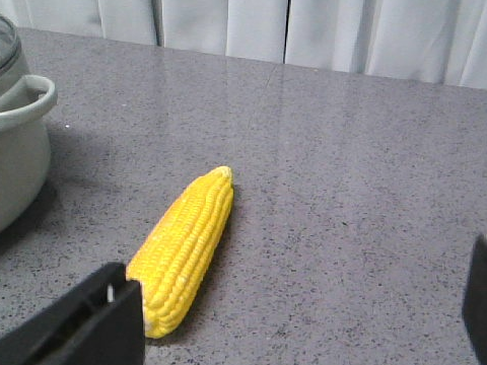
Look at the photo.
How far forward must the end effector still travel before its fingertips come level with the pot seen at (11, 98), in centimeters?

24.7

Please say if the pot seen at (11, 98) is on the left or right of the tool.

left

